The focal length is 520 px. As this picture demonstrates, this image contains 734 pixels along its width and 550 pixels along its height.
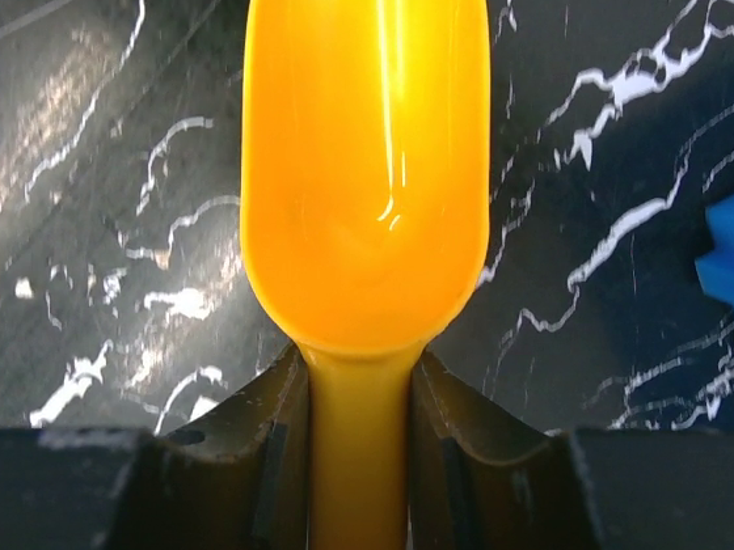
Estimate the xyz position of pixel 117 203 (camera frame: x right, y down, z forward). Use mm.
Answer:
(-85, -24, 174)

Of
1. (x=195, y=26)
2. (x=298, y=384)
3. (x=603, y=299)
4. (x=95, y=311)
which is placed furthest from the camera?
(x=603, y=299)

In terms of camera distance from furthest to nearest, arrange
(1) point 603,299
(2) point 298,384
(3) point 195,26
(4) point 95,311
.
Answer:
(1) point 603,299 > (4) point 95,311 > (3) point 195,26 > (2) point 298,384

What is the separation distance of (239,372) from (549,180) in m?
0.137

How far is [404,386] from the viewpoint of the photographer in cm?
11.6

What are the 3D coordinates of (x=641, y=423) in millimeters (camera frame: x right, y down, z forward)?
(121, 66, 225)

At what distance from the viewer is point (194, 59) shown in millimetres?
165

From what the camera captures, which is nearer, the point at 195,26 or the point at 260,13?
the point at 260,13

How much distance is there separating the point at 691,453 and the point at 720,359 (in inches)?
9.09

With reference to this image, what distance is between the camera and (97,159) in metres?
0.169

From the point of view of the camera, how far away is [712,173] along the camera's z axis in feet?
0.645

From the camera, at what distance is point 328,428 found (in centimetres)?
11.4

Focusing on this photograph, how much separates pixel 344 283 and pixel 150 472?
0.080 m

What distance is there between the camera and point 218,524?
5.4cm

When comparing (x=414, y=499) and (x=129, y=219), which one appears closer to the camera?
(x=414, y=499)

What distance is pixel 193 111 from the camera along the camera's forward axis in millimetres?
169

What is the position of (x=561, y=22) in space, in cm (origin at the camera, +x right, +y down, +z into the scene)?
(6.7, -8.7, 17.5)

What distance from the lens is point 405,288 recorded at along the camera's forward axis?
11.7cm

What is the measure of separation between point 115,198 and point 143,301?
38 millimetres

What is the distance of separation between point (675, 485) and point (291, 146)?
0.108 meters

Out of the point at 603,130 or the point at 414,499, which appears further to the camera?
the point at 603,130

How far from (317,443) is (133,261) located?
0.105m

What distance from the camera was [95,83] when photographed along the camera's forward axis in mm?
163
